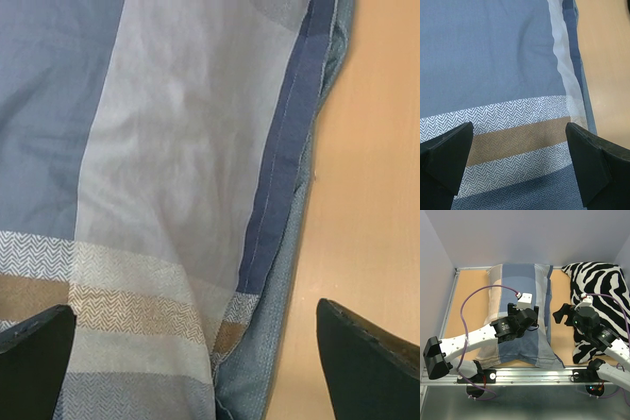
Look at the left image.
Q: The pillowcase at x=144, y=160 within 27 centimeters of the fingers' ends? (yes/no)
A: Yes
